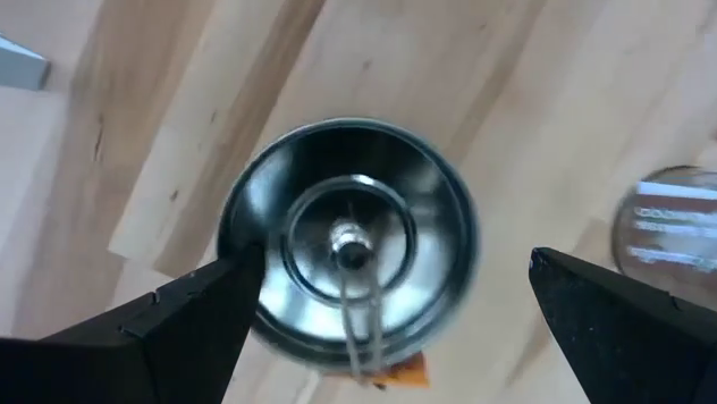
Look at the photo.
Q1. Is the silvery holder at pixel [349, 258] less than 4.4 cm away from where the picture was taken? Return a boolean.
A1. false

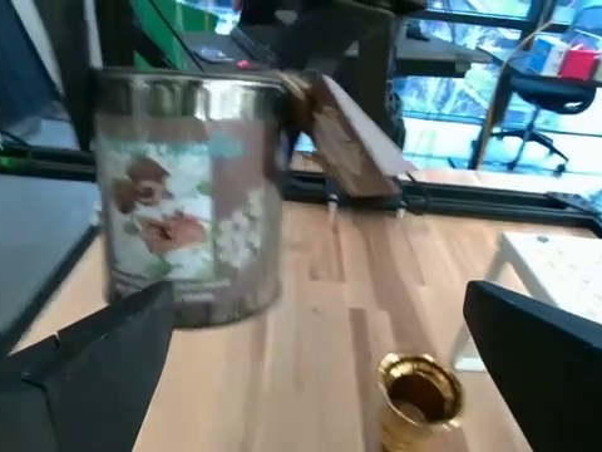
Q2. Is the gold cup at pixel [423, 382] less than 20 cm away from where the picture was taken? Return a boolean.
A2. true

